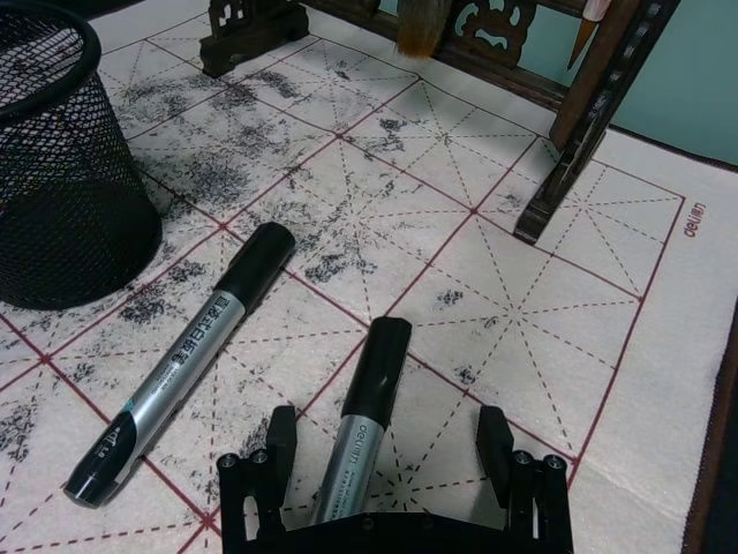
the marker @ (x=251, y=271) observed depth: 8.1in
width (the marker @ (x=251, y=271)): 0.6in
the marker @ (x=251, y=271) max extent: 5.3in
